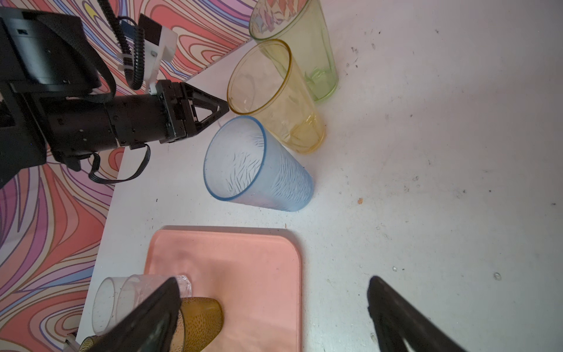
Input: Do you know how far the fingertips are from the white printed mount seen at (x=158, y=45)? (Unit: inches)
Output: roughly 11.6 inches
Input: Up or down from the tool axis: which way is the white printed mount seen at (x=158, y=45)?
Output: up
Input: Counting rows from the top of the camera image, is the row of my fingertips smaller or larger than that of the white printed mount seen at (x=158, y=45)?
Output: larger
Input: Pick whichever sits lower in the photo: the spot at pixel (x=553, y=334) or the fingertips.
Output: the spot at pixel (x=553, y=334)
